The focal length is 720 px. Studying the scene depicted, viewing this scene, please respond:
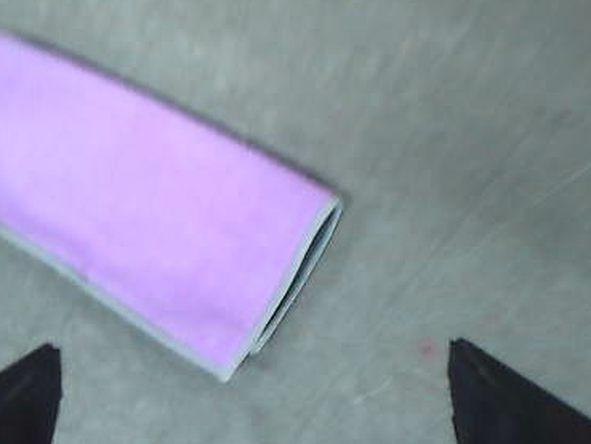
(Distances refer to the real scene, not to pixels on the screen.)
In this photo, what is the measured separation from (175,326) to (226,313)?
0.031 meters

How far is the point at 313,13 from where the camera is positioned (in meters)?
0.440

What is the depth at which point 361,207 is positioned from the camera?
41.4 centimetres

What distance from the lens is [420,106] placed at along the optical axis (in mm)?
419

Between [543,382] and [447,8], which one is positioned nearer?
[543,382]

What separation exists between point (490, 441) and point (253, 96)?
1.146 feet

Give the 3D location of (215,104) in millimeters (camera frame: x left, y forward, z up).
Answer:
(49, 439, 72)

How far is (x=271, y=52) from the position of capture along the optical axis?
439 mm

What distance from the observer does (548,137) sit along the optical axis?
1.325ft

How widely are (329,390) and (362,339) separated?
3.3cm

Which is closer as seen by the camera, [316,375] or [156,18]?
[316,375]

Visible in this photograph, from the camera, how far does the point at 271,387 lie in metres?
0.403

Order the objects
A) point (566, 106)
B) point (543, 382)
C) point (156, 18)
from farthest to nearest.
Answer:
point (156, 18), point (566, 106), point (543, 382)

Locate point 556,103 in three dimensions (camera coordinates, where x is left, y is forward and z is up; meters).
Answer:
(-0.143, 0.407, 0.065)

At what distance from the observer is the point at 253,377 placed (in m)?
0.406

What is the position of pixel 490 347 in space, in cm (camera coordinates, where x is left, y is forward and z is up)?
(-10.1, 38.8, -6.5)

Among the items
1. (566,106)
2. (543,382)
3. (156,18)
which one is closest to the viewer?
(543,382)

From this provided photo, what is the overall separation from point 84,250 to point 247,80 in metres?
0.142

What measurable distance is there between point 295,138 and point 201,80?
0.071 meters

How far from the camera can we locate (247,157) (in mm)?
419

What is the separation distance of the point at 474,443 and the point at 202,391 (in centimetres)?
31.1

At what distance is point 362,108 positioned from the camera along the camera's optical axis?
0.425 metres
